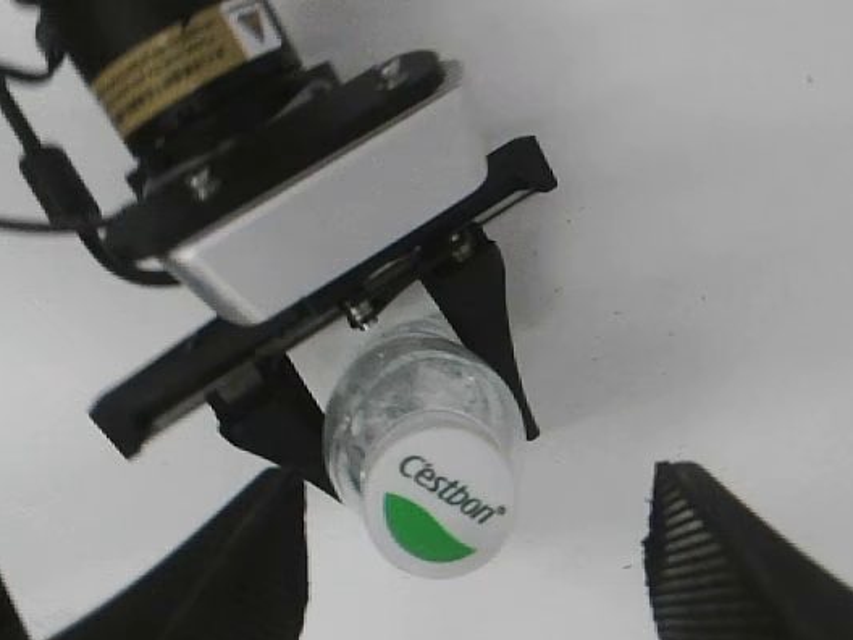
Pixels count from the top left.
The estimated width of the white cap is 3.0 cm.
In this image, the depth of the white cap is roughly 15.5 cm.
The bottle lies at roughly 15.4 cm from the camera.
